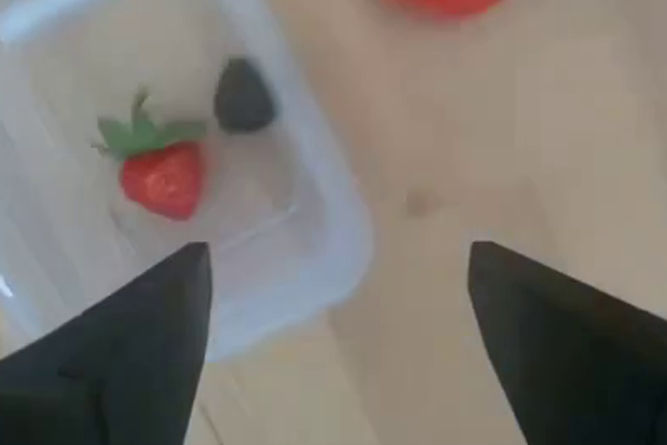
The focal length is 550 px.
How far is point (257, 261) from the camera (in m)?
0.221
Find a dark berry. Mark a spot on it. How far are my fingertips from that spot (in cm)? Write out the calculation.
Where the fingertips would meet: at (357, 274), depth ≈ 10.9 cm
Dark berry: at (244, 94), depth ≈ 19.7 cm
Forward = object depth - fingertip depth = 19.7 - 10.9 = 8.8 cm
Right of the fingertips ≈ -3.2 cm
Down from the fingertips ≈ -4.9 cm
Distance = √(forward² + right² + down²) = √(8.8² + (-3.2)² + (-4.9)²) = 10.6 cm
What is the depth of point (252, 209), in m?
0.218
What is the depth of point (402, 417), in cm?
22.7
